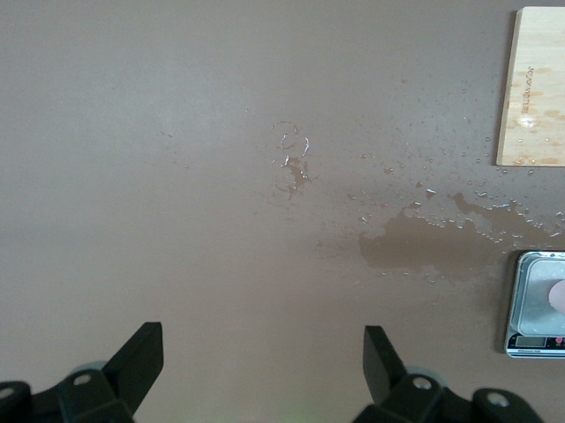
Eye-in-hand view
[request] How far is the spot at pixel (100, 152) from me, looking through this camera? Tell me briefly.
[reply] About 56.6 centimetres from the camera.
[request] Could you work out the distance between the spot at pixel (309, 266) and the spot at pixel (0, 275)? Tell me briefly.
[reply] I'd say 55.1 centimetres.
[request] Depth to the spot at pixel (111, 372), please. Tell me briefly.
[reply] Roughly 11.4 centimetres from the viewpoint.
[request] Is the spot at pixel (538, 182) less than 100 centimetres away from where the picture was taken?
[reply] Yes.
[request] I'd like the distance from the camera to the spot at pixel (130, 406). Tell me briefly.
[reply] Depth: 13.0 centimetres.
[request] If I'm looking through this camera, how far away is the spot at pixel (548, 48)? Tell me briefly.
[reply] Its depth is about 53.0 centimetres.
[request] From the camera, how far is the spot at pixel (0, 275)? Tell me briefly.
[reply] 60.6 centimetres or so.
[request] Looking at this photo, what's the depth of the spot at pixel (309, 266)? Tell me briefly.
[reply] I'd estimate 60.8 centimetres.
